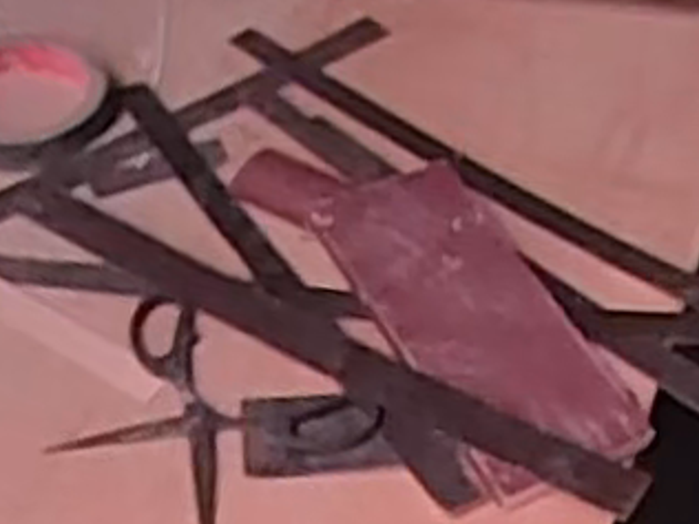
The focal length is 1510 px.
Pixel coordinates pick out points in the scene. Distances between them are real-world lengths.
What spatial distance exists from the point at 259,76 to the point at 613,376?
0.267 meters

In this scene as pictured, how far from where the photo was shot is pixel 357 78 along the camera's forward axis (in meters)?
0.842

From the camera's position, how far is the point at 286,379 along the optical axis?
683mm

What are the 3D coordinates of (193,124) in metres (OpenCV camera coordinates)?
(-0.083, -0.073, 0.812)

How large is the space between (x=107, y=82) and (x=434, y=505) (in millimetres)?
324

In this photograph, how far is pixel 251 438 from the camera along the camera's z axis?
2.145ft

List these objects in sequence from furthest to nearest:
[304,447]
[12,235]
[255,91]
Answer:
1. [255,91]
2. [12,235]
3. [304,447]

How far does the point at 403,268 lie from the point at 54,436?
7.01 inches

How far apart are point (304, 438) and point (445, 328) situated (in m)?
0.087

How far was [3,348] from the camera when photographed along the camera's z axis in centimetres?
68.3

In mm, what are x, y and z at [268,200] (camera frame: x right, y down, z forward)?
(-40, -31, 758)

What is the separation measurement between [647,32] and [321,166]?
0.221 metres

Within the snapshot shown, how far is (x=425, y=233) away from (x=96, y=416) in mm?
179

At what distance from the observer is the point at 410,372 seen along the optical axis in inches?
26.52

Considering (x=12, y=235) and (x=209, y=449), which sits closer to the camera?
(x=209, y=449)

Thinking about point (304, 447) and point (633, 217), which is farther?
point (633, 217)

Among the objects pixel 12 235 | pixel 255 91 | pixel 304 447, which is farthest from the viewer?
pixel 255 91

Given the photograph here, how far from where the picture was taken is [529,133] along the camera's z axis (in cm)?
85.0

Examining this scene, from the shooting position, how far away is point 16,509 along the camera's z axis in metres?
0.634

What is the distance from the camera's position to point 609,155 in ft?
2.743

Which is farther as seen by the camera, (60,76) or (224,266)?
(60,76)

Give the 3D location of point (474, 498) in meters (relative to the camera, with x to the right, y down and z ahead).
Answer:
(0.053, 0.101, 0.642)

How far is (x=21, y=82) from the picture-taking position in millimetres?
825
